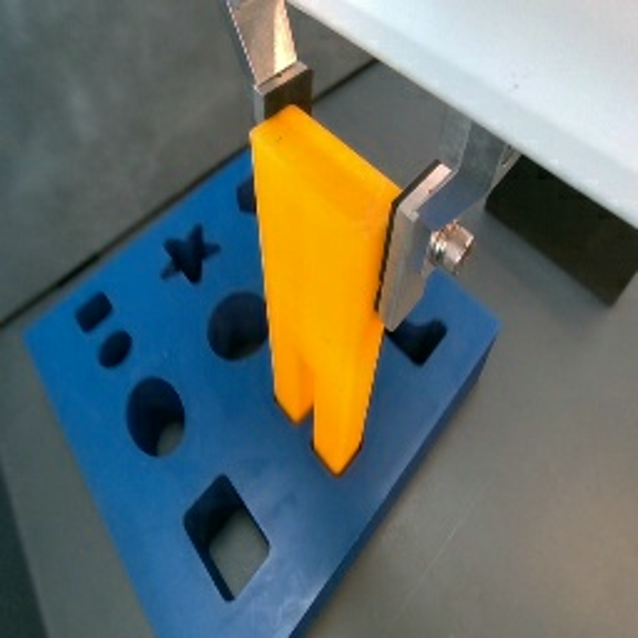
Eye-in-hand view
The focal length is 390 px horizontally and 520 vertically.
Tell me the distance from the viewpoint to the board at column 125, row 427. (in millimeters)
It's 230 millimeters away.
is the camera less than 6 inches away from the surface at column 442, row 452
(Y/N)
N
